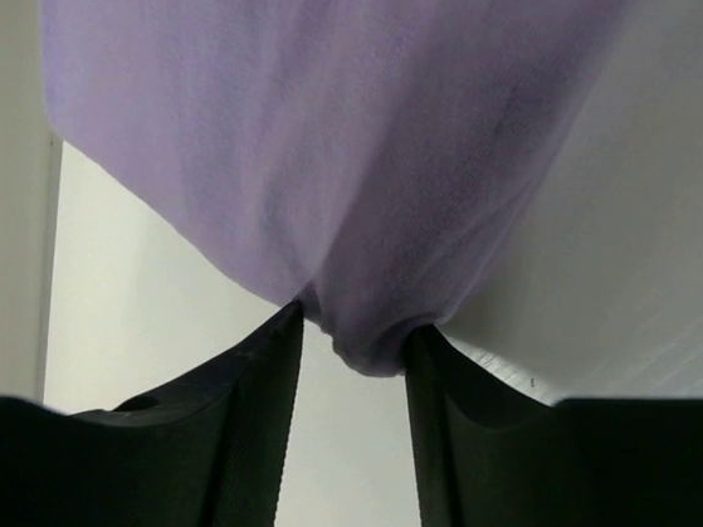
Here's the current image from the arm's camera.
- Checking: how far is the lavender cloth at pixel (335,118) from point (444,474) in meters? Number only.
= 0.092
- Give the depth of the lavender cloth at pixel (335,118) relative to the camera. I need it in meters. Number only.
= 0.128
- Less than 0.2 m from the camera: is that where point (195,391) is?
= Yes
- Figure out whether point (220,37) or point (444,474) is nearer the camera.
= point (444,474)
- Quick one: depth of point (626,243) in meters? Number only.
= 0.107
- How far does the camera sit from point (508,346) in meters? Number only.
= 0.134
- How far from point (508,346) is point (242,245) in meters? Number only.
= 0.090
